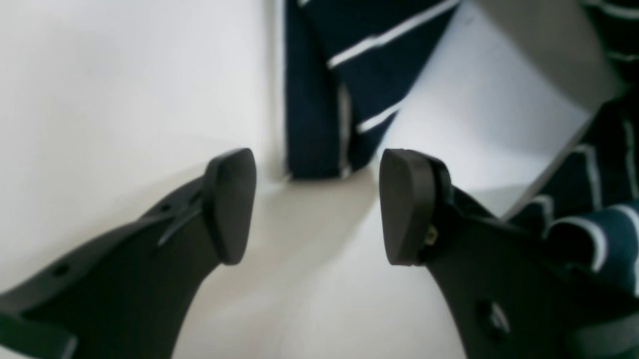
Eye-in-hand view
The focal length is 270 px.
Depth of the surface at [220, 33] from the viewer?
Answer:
Roughly 10.0 centimetres.
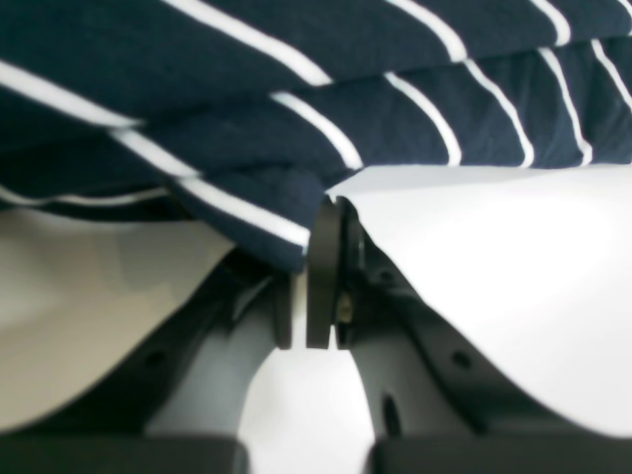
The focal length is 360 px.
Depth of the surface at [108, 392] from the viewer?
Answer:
Roughly 5.4 centimetres.
